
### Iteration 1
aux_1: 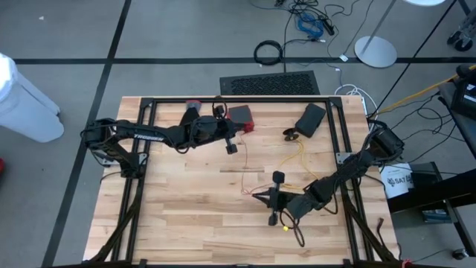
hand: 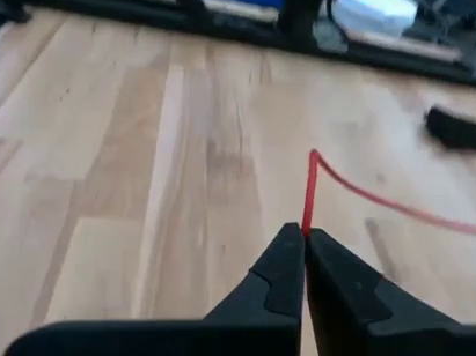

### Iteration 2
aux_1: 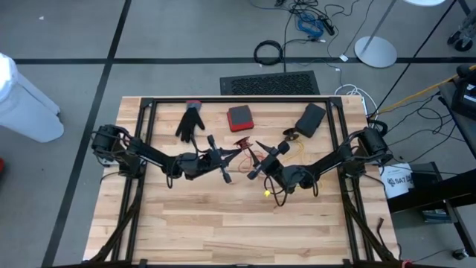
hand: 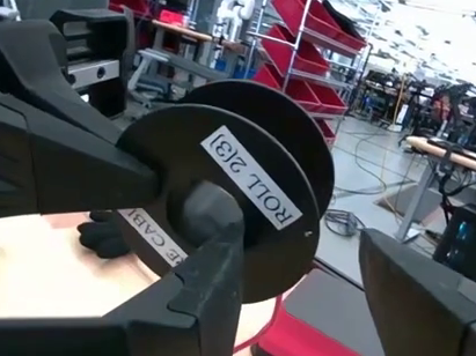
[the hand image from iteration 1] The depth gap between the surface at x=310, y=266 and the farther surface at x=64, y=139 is 23.4 cm.
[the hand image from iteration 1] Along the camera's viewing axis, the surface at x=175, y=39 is 50.9 cm out.
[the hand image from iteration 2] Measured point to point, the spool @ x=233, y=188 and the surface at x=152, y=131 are 2.9 cm apart.
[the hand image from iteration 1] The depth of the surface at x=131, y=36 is 49.0 cm.
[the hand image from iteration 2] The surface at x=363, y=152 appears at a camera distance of 481.0 cm.
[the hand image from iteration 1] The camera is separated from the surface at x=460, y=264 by 29.8 cm.
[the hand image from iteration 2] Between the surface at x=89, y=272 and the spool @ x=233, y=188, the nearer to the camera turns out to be the spool @ x=233, y=188.
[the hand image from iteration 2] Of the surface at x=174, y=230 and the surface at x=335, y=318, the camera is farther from the surface at x=335, y=318.
